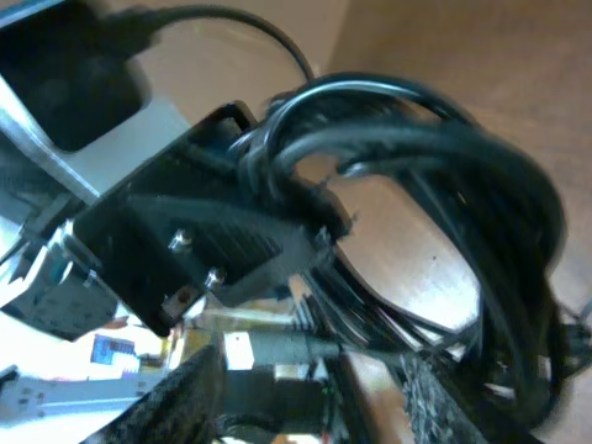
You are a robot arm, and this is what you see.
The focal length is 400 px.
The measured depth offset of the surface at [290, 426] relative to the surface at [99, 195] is 28.1 centimetres.
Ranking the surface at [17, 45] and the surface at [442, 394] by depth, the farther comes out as the surface at [17, 45].
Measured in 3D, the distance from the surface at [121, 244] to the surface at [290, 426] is 35.4 centimetres.
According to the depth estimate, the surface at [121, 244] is 15.5 centimetres from the camera.
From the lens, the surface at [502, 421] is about 6.0 centimetres away.
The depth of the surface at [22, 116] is 13.9 centimetres.
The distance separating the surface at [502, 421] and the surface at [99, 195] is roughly 14.4 centimetres.
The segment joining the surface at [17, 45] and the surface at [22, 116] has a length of 2.2 centimetres.
